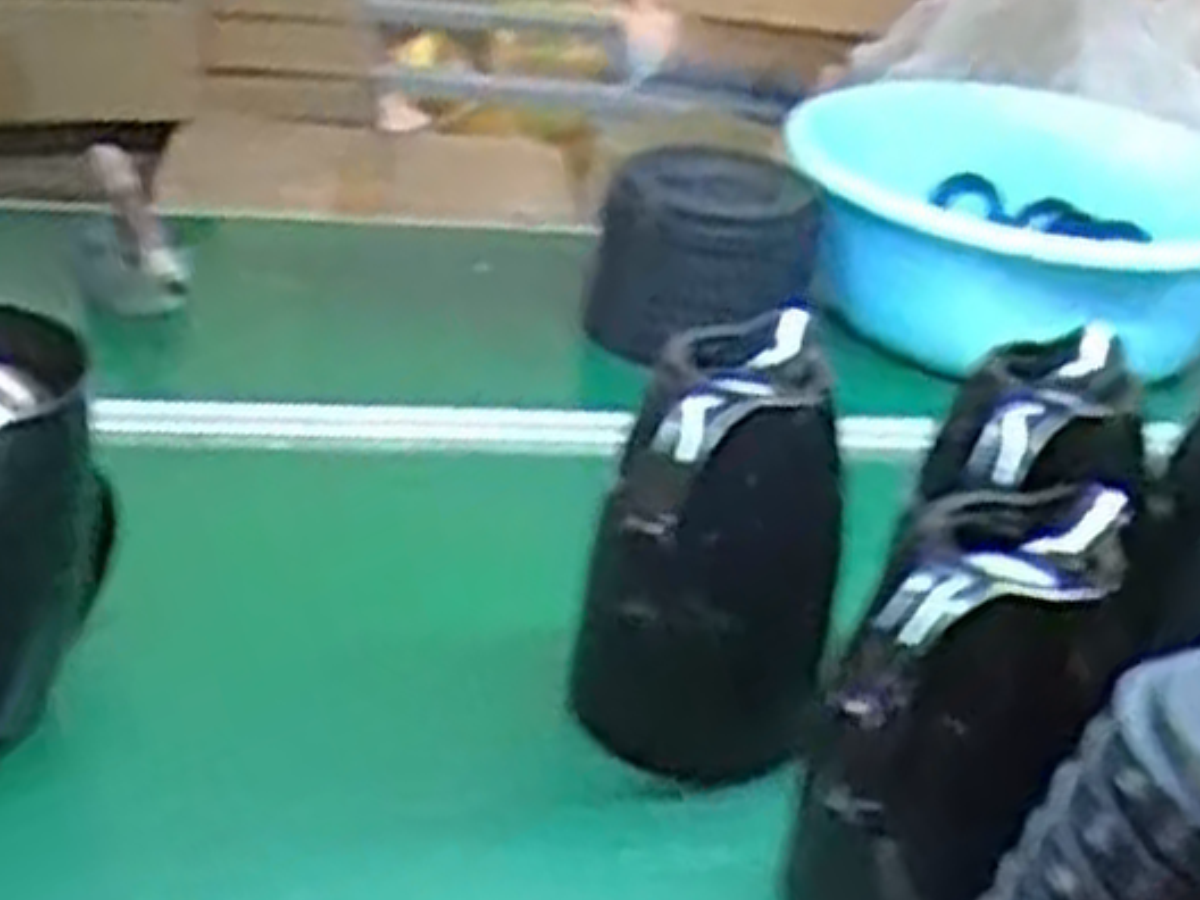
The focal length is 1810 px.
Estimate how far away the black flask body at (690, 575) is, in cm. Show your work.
Edges: (785, 307), (693, 785)
Actual span ≈ 23.5 cm
Apparent span = √((785 − 693)² + (785 − 307)²) = 487 px
Depth = focal length × actual span / apparent span = 1810 × 23.5 / 487 = 87.3 cm
